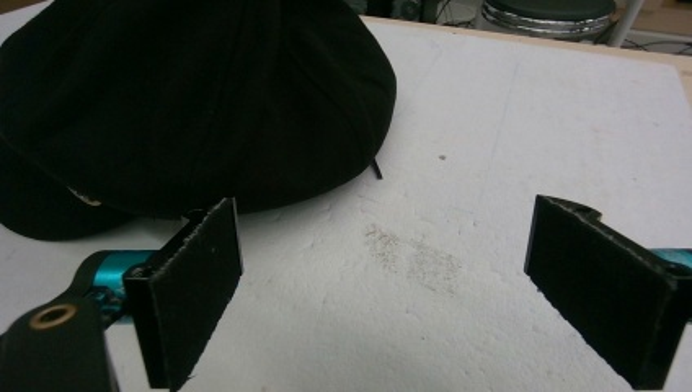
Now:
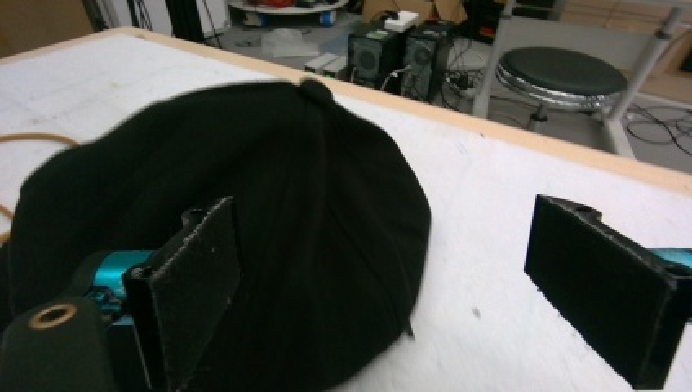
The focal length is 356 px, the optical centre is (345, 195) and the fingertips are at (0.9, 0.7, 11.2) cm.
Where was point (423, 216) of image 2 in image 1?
[385, 72]
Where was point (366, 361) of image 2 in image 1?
[339, 184]
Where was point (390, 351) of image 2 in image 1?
[359, 187]
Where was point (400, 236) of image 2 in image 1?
[361, 83]
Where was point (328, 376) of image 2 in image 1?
[300, 187]
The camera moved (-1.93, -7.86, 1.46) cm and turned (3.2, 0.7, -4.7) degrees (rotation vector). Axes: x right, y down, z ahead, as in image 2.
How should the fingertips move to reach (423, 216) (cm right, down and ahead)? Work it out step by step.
Same point in image 1: (385, 72)
Lens distortion: small
Corrected for the turn = (385, 72) rotated by (-3.2, -0.7, 4.7) degrees = (389, 97)
Parallax in y = 97 - 216 = -119 px
Pixels from centre = 97 - 195 = -98 px
Depth = (focal length * move down - pixels from centre * move ahead) / parallax = (356 * (-7.86) - (-98) * 1.46) / (-119) = (-2798.16 - (-143.08)) / (-119) = -2655.08 / (-119) = 22.3 cm
Right of the camera = (x - centre x) * depth / focal length = (423 - 345) * 22.3 / 356 = 4.9 cm
Down from the camera = (y - centre y) * depth / focal length = (216 - 195) * 22.3 / 356 = 1.3 cm
From the fingertips = (right, down, depth) - fingertips = (4.9, 1.3, 22.3) - (0.9, 0.7, 11.2) = (4.0, 0.6, 11.1) cm
Between the fingers? no
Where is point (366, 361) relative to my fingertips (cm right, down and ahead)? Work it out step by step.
Same point in image 1: (339, 184)
Lens distortion: small
Corrected for the turn = (339, 184) rotated by (-3.2, -0.7, 4.7) degrees = (335, 203)
Parallax in y = 203 - 361 = -158 px
Pixels from centre = 203 - 195 = 8 px
Depth = (focal length * move down - pixels from centre * move ahead) / parallax = (356 * (-7.86) - 8 * 1.46) / (-158) = (-2798.16 - 11.68) / (-158) = -2809.84 / (-158) = 17.8 cm
Right of the camera = (x - centre x) * depth / focal length = (366 - 345) * 17.8 / 356 = 1.1 cm
Down from the camera = (y - centre y) * depth / focal length = (361 - 195) * 17.8 / 356 = 8.3 cm
From the fingertips = (right, down, depth) - fingertips = (1.1, 8.3, 17.8) - (0.9, 0.7, 11.2) = (0.2, 7.6, 6.6) cm
Between the fingers? no
